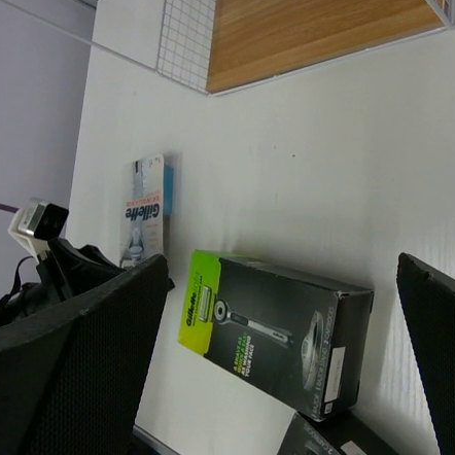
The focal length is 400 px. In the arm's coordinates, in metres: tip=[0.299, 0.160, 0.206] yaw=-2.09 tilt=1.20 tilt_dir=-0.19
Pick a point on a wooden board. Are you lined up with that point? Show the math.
Wooden board: at (288, 14)
Where the gripper would land, going straight down: (453, 278)
Offset right in the image ≈ -0.135 m
Offset up in the image ≈ 0.277 m
Image right, in the arm's axes = (cos(yaw), sin(yaw)) = (cos(-2.09), sin(-2.09)) = (-0.496, -0.868)
Image up, in the arm's axes = (-sin(yaw), cos(yaw)) = (0.868, -0.496)
Move = offset right × image right + offset up × image up = -0.135 × (-0.496, -0.868) + 0.277 × (0.868, -0.496) = (0.307, -0.020) m
Target = tip + move = (0.299, 0.160) + (0.307, -0.020) = (0.606, 0.140) m
Length of the move = √(0.307² + (-0.020)²) = 0.308 m
Lined up (within 0.02 m)? 0.308 ≥ 0.02, so no
